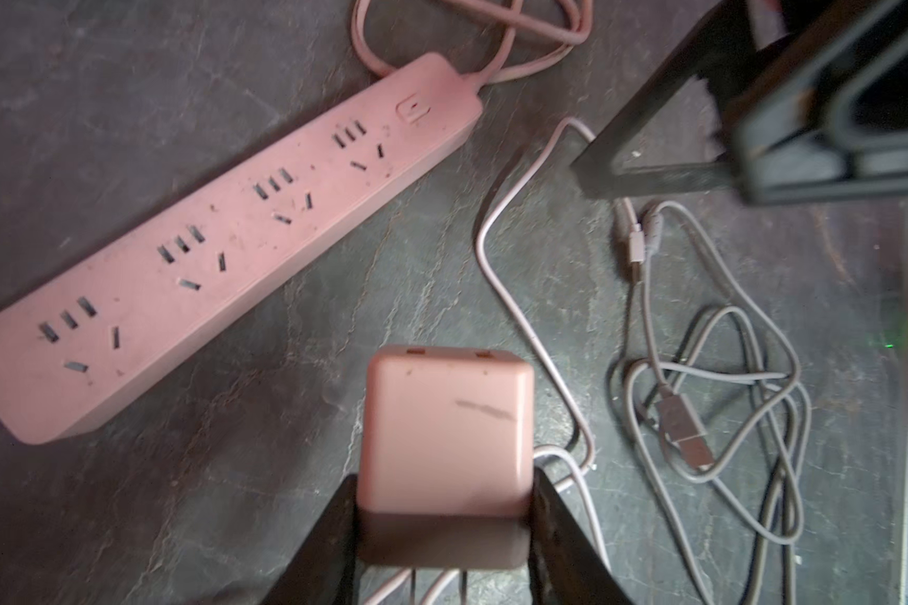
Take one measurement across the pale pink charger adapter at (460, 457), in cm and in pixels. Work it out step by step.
Actual size ~ 3.8 cm
Opposite edges: (361, 453), (532, 461)
Apparent size = sqrt((532 - 361)**2 + (461 - 453)**2) = 171 px
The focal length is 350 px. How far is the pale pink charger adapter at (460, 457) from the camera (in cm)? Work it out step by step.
Distance = focal length * actual size / apparent size = 350 * 3.8 / 171 = 7.8 cm
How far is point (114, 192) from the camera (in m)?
0.163
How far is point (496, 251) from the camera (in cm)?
20.7
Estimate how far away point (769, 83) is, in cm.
6.3
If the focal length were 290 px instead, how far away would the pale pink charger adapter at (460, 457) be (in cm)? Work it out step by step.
Distance = focal length * actual size / apparent size = 290 * 3.8 / 171 = 6.4 cm
